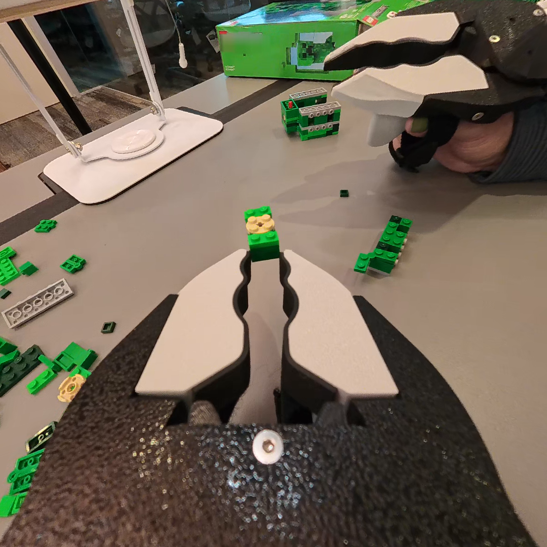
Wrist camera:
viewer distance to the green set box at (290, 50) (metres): 0.43
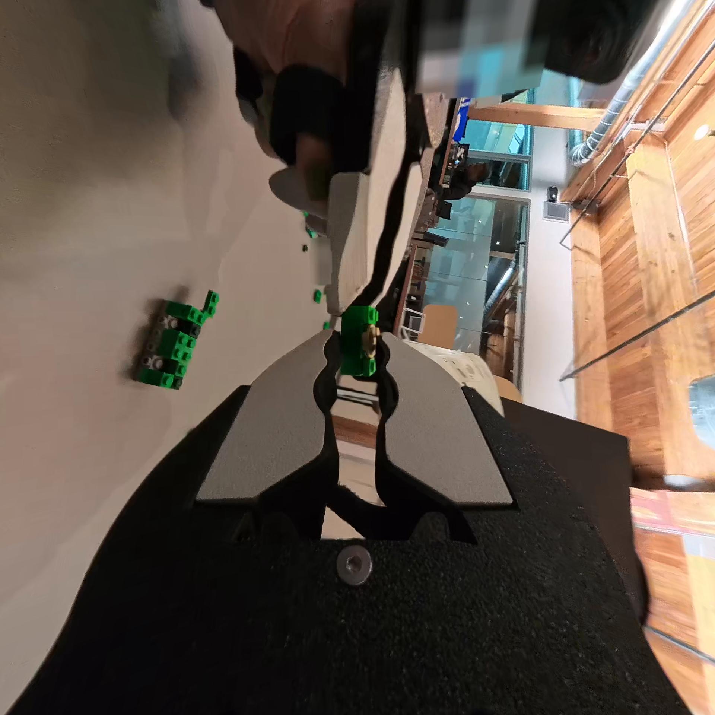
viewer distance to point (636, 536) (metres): 3.02
